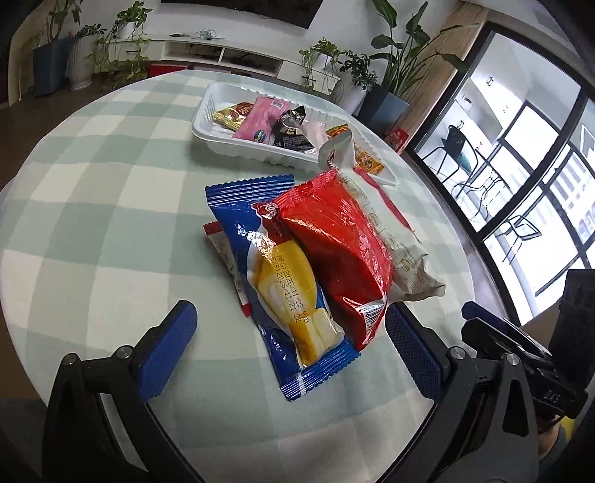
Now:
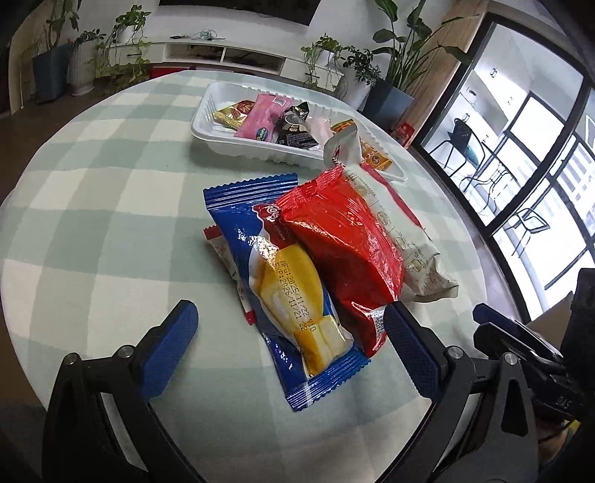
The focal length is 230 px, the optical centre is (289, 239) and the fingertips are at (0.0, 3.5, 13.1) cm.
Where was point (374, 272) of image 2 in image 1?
[365, 269]
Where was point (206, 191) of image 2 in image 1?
[208, 188]
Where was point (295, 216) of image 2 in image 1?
[292, 214]
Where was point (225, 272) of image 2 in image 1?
[223, 267]
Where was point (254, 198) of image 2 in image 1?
[253, 196]
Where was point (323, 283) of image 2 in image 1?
[317, 278]
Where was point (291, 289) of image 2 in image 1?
[286, 282]
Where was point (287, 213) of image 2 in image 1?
[284, 211]
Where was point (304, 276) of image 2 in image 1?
[299, 271]
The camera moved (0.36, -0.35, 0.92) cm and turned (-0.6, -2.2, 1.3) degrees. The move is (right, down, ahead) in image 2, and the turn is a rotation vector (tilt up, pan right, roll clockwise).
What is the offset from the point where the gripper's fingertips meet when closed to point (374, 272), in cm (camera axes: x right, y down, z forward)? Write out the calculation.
Match in image 1: (365, 269)
Lens distortion: small
Without the rotation = (365, 269) rotated by (0.6, 2.2, -1.3) degrees = (375, 265)
Shift in y = 265 - 272 = -7 px, too small to triangulate
Depth by eye ~ 14.0 cm
Right of the camera ~ 5.5 cm
Down from the camera ~ 2.1 cm
From the fingertips = (right, down, depth) - fingertips = (5.5, 2.1, 14.0) - (0.0, 3.5, 13.1) = (5.5, -1.4, 0.9) cm
If I closed now, would that point be between the fingertips? no
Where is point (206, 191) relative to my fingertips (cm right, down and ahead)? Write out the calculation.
Match in image 1: (208, 188)
Lens distortion: small
Without the rotation = (208, 188) rotated by (0.6, 2.2, -1.3) degrees = (216, 188)
Shift in x = 216 - 206 = 10 px
Pixels from centre = 216 - 289 = -73 px
Depth = (focal length * move right - pixels from centre * move ahead) / shift = (230 * 0.36 - (-73) * 0.92) / 10 = (82.8 - (-67.16)) / 10 = 149.96 / 10 = 15.0 cm
Right of the camera ~ -5.7 cm
Down from the camera ~ -3.3 cm
From the fingertips = (right, down, depth) - fingertips = (-5.7, -3.3, 15.0) - (0.0, 3.5, 13.1) = (-5.7, -6.8, 1.9) cm
If I closed now, would that point be between the fingertips? no
